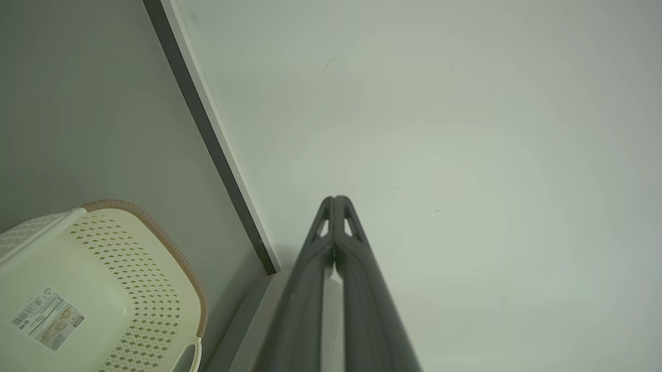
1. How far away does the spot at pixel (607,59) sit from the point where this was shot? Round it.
Close to 36 centimeters.
